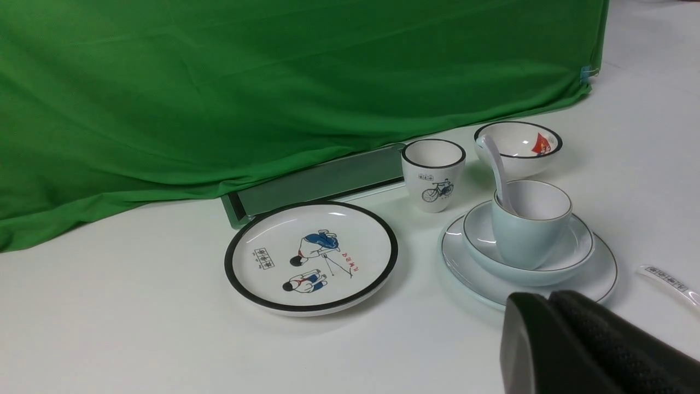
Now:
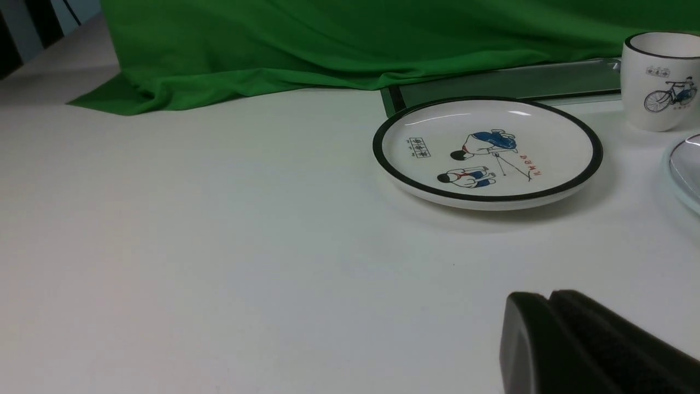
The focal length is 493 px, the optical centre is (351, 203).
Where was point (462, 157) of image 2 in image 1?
[300, 263]
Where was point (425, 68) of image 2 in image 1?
[256, 173]
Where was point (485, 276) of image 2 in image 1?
[329, 372]
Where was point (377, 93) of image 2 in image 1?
[218, 200]
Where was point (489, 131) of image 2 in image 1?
[316, 232]
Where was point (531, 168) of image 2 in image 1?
[351, 265]
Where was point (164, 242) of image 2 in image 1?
out of view
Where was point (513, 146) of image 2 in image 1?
[336, 245]
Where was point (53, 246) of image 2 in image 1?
out of view
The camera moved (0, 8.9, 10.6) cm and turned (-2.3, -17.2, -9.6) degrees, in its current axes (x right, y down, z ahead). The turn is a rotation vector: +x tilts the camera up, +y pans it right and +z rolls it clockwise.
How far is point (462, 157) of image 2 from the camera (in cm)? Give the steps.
Same point in image 1: (300, 263)
Lens distortion: small
With the camera's turn undone = (300, 263) rotated by (2.3, 17.2, 9.6) degrees = (441, 247)
Disparity in y = 247 - 157 = 90 px
Pixels from centre = 247 - 203 = 44 px
Depth = (focal length × move down - pixels from centre × move ahead) / disparity = (493 × 8.9 - 44 × 10.6) / 90 = (4387.7 - 466.4) / 90 = 3921.3 / 90 = 43.6 cm
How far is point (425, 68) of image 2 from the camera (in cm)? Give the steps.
Same point in image 1: (256, 173)
Lens distortion: small
With the camera's turn undone = (256, 173) rotated by (2.3, 17.2, 9.6) degrees = (413, 151)
Disparity in y = 151 - 68 = 83 px
Pixels from centre = 151 - 203 = -52 px
Depth = (focal length × move down - pixels from centre × move ahead) / disparity = (493 × 8.9 - (-52) × 10.6) / 83 = (4387.7 - (-551.2)) / 83 = 4938.9 / 83 = 59.5 cm
